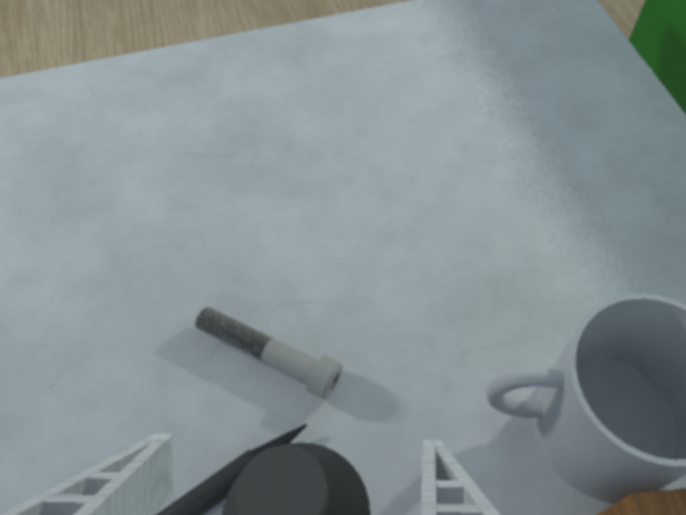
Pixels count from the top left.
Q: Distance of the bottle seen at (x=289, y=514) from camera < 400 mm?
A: yes
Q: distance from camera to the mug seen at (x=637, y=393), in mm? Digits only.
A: 398
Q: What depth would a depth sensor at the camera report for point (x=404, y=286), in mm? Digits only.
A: 449
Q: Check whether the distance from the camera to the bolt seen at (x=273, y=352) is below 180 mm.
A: no
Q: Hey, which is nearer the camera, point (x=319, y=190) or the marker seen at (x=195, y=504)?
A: marker seen at (x=195, y=504)
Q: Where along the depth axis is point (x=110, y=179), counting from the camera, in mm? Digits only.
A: 507
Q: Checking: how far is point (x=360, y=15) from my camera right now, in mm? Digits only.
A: 597
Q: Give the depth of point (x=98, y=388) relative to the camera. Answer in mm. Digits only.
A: 422
